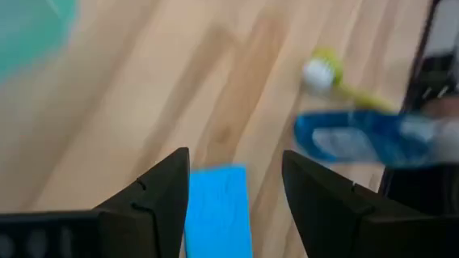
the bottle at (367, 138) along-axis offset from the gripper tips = 11 cm
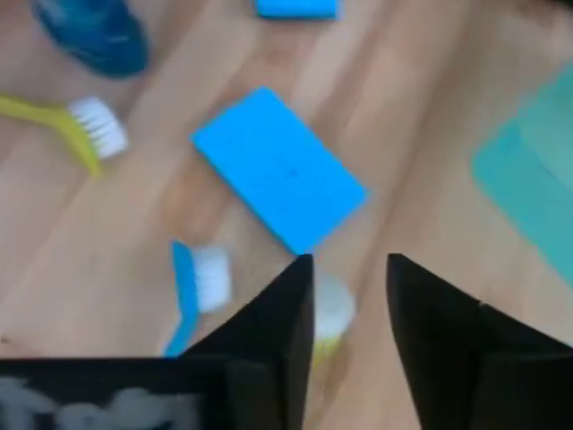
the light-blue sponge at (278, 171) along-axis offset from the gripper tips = 15 cm
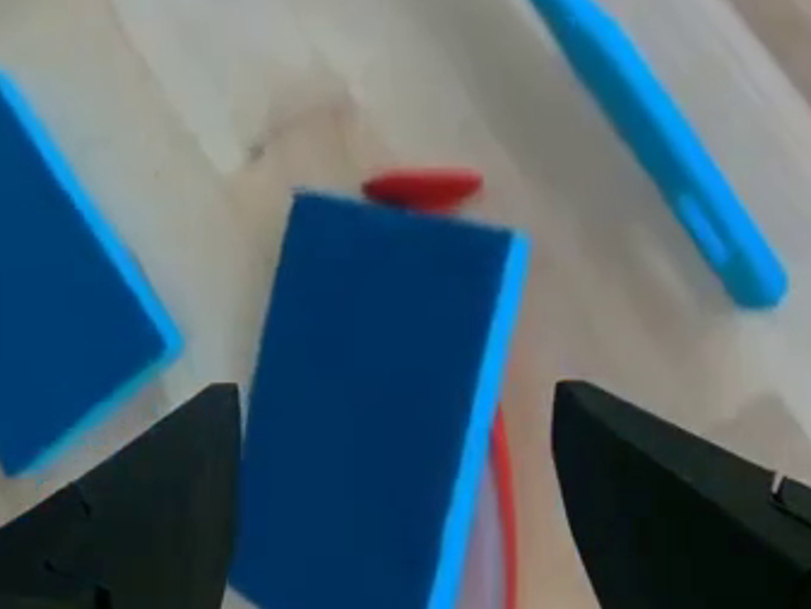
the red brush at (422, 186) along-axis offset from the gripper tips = 9 cm
